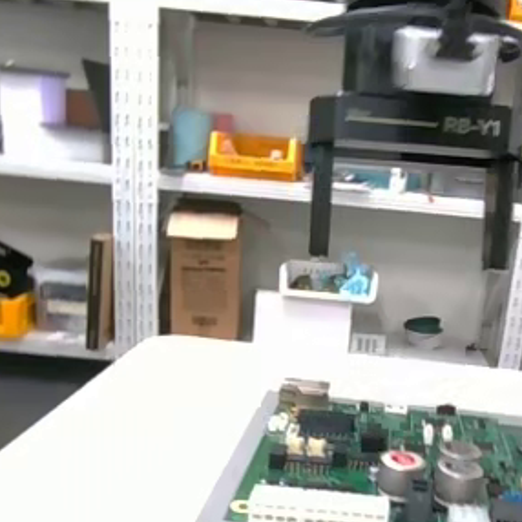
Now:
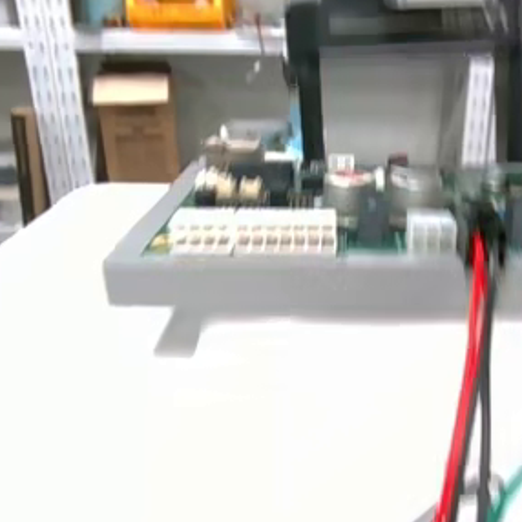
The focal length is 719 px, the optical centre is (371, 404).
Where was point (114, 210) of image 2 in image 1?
[173, 361]
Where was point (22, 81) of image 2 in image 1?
[106, 209]
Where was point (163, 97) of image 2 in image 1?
[231, 236]
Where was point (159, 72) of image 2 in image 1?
[231, 213]
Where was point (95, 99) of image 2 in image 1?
[169, 232]
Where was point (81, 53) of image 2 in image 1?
[162, 191]
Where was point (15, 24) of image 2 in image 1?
[108, 162]
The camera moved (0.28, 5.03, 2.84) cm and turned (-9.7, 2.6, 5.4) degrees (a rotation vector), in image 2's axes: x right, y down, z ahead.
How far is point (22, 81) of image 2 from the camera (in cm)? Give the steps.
Match in image 1: (106, 209)
Lens distortion: too large to triangulate
Estimated depth: about 237.4 cm
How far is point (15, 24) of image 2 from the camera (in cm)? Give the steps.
Match in image 1: (108, 162)
Lens distortion: too large to triangulate
Estimated depth: about 216.3 cm
